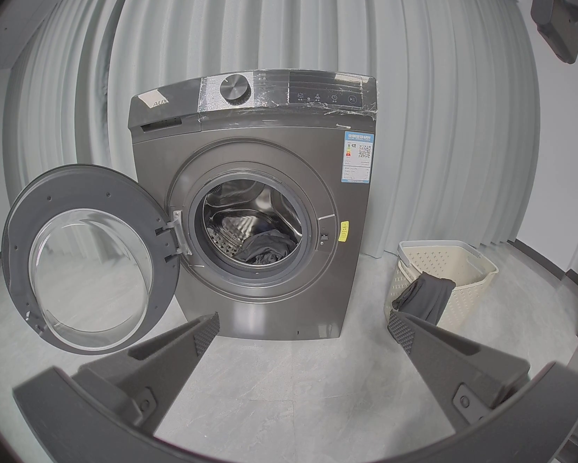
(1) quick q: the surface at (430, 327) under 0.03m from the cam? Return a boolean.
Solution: False
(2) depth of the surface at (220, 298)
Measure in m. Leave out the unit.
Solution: 0.547
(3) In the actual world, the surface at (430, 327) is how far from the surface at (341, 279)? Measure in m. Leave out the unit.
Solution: 0.454
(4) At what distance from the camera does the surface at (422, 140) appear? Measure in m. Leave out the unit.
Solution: 0.793
